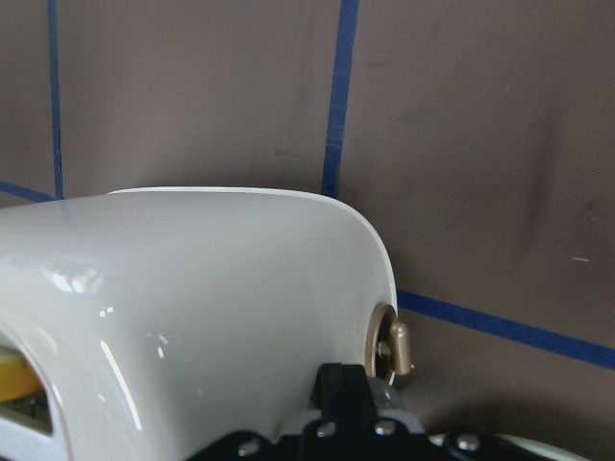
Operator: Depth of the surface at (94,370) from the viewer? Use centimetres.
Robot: 11.3 cm.
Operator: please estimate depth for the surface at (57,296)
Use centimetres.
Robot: 11.8 cm.
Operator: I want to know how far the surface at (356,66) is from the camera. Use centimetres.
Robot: 22.9 cm.
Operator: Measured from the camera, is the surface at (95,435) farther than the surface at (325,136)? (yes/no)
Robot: No.
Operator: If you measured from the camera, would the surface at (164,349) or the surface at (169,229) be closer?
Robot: The surface at (164,349).
